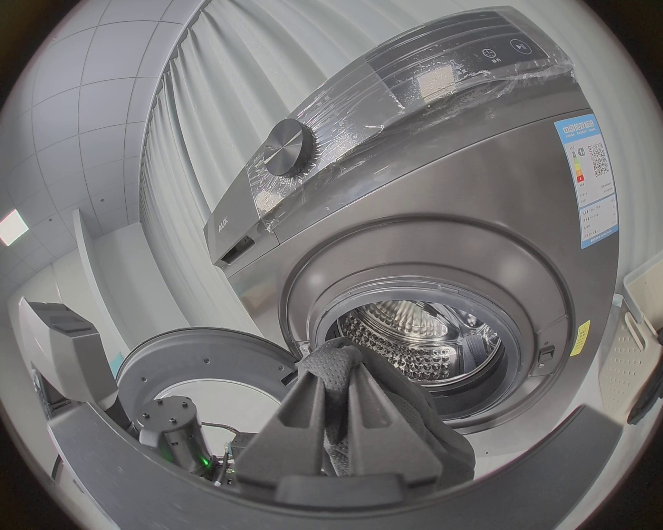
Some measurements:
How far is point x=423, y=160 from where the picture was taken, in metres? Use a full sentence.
Point x=423, y=160 is at a depth of 0.120 metres.
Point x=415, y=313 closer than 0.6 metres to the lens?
Yes.
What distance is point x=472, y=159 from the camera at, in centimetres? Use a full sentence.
The z-distance from the camera to point x=472, y=159 is 10.2 centimetres.
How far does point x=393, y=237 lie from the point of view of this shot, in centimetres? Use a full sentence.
Point x=393, y=237 is at a depth of 16.7 centimetres.
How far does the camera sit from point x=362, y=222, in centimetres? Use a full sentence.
In this image, the depth of point x=362, y=222 is roughly 16.8 centimetres.
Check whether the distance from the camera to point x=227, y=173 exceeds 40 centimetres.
Yes.
